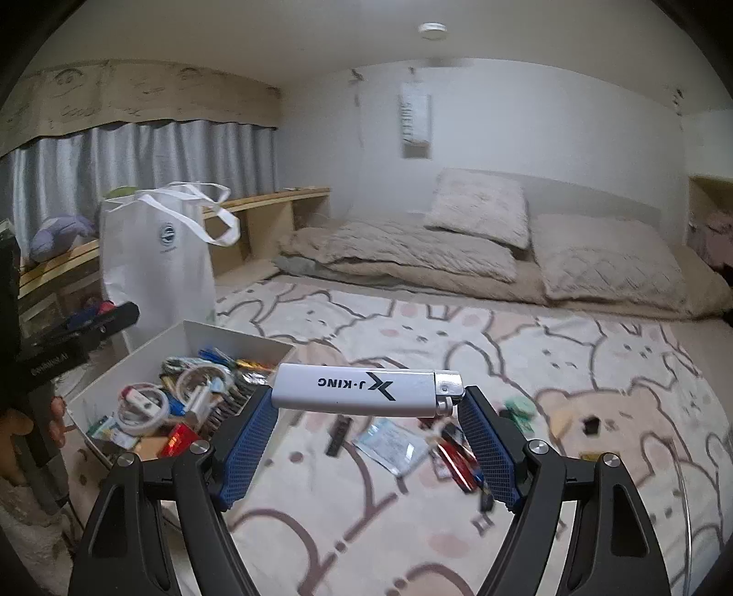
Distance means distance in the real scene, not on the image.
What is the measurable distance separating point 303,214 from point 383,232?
652 mm

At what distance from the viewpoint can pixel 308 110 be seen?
116.1 centimetres

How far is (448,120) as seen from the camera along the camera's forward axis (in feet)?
3.256

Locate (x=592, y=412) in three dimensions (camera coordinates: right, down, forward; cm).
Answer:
(40.1, 17.4, 36.8)

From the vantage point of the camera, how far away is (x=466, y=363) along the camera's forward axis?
541 mm

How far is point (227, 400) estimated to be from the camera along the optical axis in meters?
0.331

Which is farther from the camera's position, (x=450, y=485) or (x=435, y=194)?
(x=435, y=194)

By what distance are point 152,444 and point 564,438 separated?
0.587 m

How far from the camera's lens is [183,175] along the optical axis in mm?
826

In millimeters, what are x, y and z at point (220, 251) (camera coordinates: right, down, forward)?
(-618, -267, 1044)

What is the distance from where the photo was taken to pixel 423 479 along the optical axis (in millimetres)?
319

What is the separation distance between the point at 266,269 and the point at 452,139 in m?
0.972

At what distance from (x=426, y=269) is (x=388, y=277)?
0.124 meters

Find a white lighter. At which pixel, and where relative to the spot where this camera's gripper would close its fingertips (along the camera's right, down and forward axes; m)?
(362, 389), offset (-0.004, -0.008, -0.022)

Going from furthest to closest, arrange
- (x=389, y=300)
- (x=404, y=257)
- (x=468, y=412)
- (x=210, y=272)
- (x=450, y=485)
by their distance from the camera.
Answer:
(x=404, y=257) → (x=389, y=300) → (x=210, y=272) → (x=450, y=485) → (x=468, y=412)

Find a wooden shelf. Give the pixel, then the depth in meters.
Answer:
[274, 201], 0.962 meters

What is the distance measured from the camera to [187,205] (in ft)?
1.508

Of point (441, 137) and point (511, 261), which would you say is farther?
point (441, 137)

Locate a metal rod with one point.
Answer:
(688, 529)

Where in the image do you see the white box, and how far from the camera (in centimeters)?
(192, 330), 47.2 centimeters

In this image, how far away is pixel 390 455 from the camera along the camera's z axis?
357mm
